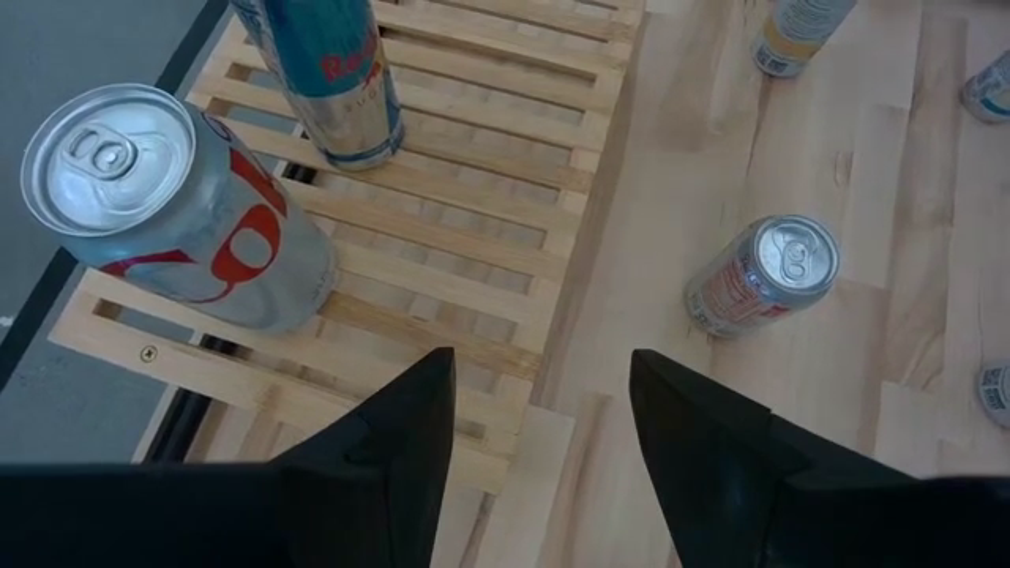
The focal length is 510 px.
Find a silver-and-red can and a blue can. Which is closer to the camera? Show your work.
Silver-and-red can: at (174, 205), depth ≈ 15.6 cm
Blue can: at (340, 78), depth ≈ 21.9 cm
Depths: 15.6 < 21.9
Answer: silver-and-red can
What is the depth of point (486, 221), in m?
0.293
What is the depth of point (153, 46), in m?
1.529
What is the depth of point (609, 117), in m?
0.301
